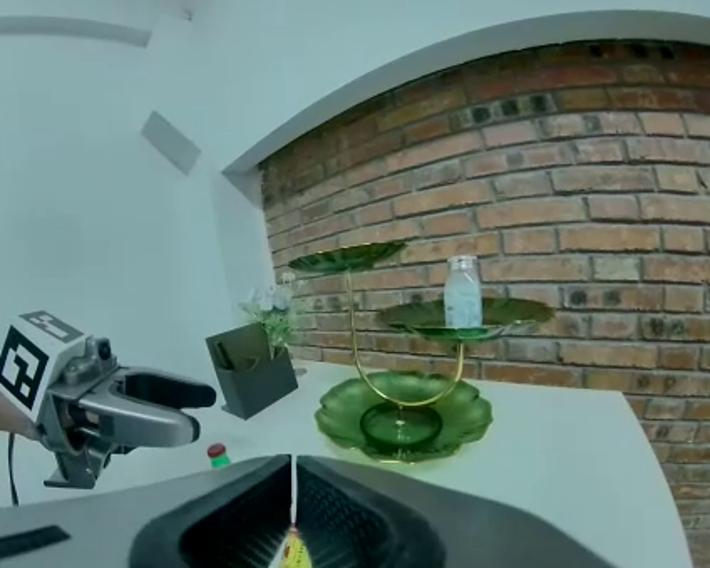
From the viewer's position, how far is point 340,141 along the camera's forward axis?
2.357ft

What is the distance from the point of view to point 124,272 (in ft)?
1.903

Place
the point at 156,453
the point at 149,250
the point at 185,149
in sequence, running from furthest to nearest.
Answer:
the point at 185,149, the point at 149,250, the point at 156,453

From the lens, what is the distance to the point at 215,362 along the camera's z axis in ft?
1.369

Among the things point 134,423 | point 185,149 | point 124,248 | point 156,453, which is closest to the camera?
point 134,423

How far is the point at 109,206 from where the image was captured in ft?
1.838

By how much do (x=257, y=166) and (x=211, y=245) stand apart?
0.363m

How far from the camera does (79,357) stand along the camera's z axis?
13.3cm

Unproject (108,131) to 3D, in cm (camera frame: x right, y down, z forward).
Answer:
(-77.2, -56.2, 55.6)

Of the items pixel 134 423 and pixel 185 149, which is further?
pixel 185 149

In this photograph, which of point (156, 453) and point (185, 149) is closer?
point (156, 453)

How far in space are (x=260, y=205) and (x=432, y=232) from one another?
62.3 cm

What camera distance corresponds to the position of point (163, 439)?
131mm

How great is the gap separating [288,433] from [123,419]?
28.9cm

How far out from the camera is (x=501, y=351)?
565mm

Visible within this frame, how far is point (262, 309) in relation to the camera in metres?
0.542

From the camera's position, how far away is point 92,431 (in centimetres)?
10.7

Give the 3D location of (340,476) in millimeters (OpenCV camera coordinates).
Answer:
(-2, 70, 77)

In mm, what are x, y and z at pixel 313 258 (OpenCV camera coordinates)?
(-51, -32, 318)

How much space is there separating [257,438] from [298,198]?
71.7cm

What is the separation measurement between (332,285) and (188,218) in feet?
1.869

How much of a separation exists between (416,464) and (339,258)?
0.279 metres
